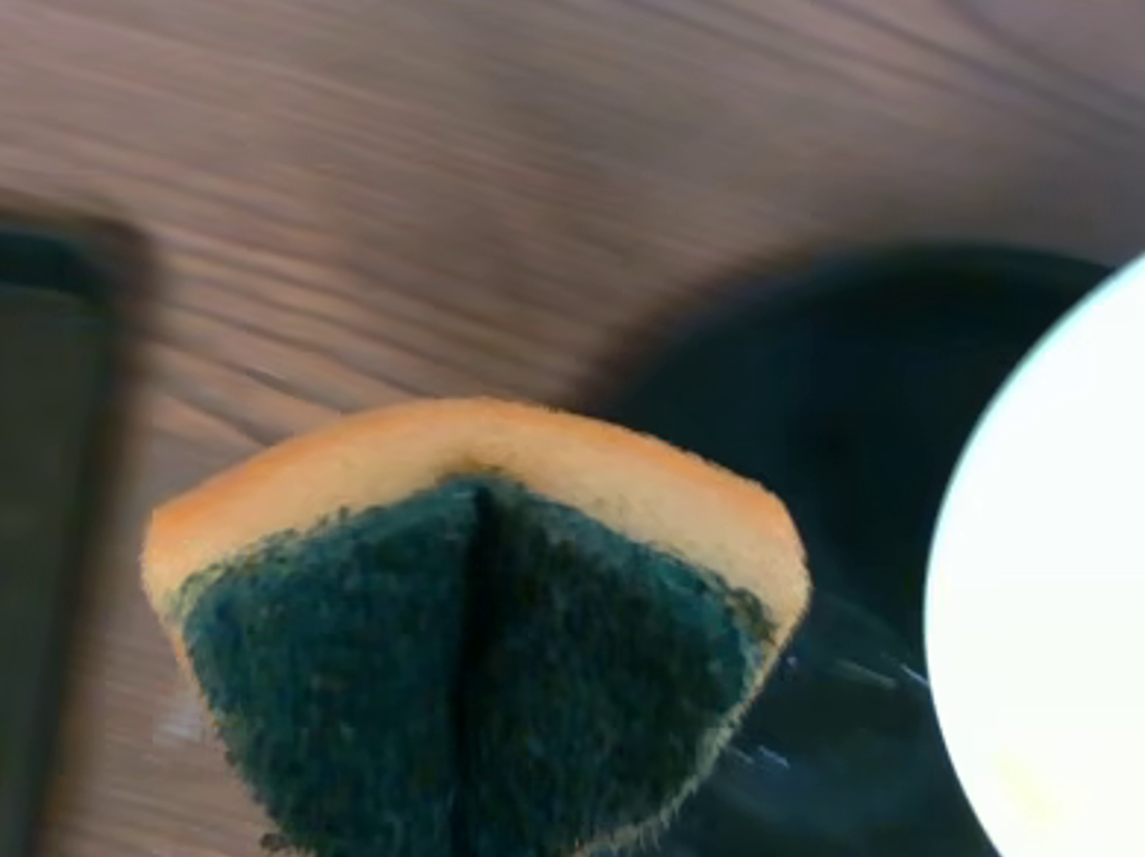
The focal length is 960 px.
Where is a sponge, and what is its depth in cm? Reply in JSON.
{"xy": [477, 594], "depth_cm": 6.6}
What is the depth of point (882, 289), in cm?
34.0
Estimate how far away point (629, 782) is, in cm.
6.7
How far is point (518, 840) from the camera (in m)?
0.069
